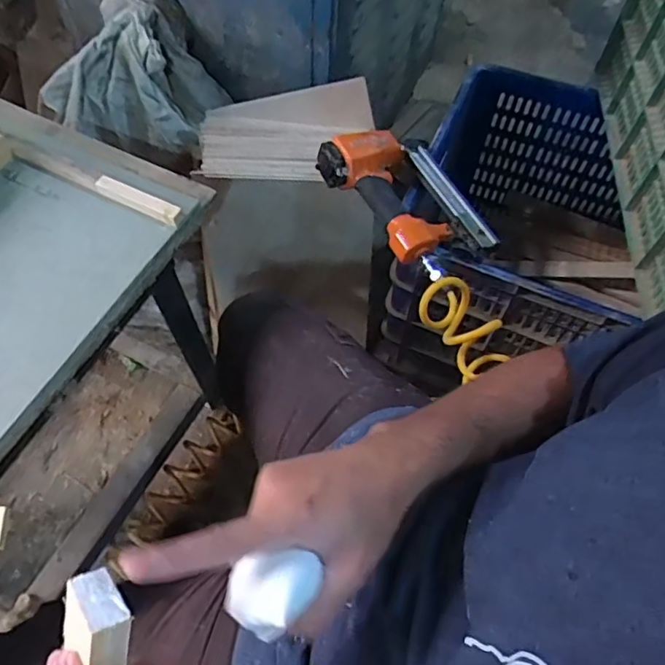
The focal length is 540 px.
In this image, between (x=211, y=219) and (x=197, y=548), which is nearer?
(x=197, y=548)

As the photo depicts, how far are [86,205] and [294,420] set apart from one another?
0.340 meters

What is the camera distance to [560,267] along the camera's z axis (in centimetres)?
101.4

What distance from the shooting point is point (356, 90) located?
780 mm

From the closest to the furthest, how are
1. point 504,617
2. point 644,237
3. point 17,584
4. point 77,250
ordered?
point 504,617 → point 77,250 → point 644,237 → point 17,584

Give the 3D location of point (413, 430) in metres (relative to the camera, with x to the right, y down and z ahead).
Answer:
(0.053, 0.064, 0.351)

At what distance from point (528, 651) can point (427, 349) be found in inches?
28.29

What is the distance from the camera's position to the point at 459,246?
69.5 centimetres

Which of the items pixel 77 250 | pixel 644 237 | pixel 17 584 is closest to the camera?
pixel 77 250

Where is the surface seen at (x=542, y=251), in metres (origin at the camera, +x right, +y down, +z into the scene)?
(0.397, -0.153, 1.024)

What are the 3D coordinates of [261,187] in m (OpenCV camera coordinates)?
(-0.104, -0.213, 0.794)

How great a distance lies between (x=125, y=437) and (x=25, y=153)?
1.730 ft

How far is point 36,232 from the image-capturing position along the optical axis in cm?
60.2

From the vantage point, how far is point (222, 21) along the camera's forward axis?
78.0 centimetres

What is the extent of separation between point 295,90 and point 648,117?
1.596 feet

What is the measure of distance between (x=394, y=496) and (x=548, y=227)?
858mm

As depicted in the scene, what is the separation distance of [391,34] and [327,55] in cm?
27.7

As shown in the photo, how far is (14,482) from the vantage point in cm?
93.3

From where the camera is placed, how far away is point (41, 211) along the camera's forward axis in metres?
0.616

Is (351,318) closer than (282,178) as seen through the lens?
No

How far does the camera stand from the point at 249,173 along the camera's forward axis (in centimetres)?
77.8

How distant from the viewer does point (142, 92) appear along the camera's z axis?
782 mm

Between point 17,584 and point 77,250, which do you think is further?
point 17,584
